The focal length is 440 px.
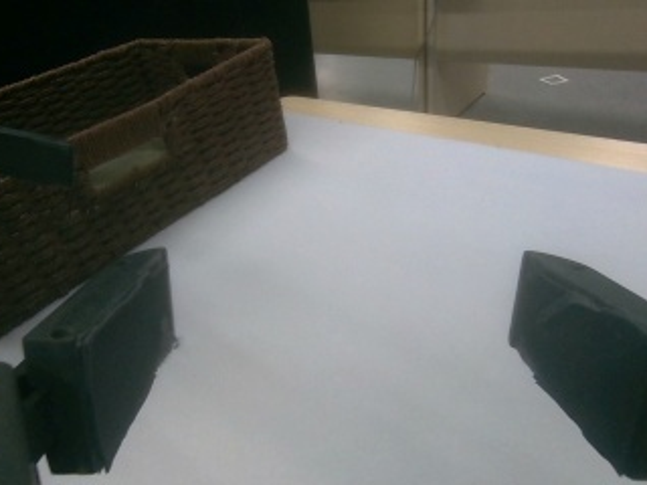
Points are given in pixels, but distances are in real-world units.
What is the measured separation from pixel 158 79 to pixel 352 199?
365 mm

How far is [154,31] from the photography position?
125.4 centimetres

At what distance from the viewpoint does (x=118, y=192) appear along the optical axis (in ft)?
1.218

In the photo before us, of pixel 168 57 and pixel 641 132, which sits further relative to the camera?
pixel 641 132

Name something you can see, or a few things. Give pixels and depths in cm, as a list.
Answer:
- basket (205, 152): 43.1 cm

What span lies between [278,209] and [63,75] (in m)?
0.347

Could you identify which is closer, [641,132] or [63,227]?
[63,227]

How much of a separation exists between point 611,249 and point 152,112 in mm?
373

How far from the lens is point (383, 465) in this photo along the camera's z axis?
0.722 feet

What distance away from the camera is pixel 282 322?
1.003ft

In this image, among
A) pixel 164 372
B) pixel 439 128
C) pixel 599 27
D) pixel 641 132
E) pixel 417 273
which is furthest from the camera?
pixel 641 132

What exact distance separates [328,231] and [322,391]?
15.7 centimetres

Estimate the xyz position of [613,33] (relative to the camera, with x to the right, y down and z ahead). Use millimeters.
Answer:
(865, -626, 1351)

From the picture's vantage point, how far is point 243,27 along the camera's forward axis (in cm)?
137.3

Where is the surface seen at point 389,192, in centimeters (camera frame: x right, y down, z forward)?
(6.1, -4.7, 41.6)

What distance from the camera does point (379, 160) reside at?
0.468m

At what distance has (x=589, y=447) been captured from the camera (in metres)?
0.216

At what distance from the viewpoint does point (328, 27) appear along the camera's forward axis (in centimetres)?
194.0
